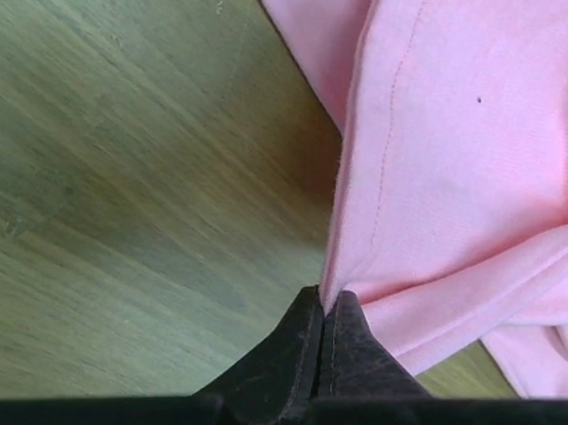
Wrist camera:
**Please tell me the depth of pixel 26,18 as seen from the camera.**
157 millimetres.

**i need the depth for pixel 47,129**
166 millimetres.

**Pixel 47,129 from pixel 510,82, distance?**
168 millimetres.

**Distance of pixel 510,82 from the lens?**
211 millimetres.

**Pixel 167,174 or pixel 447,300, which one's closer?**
Pixel 167,174.

